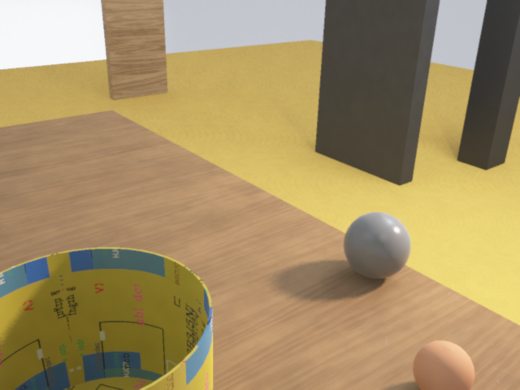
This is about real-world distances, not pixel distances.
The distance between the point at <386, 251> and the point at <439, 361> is 6 inches.
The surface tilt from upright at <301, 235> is 90°.
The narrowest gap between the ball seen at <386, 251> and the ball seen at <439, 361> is 4 inches.
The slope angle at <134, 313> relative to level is 89°.
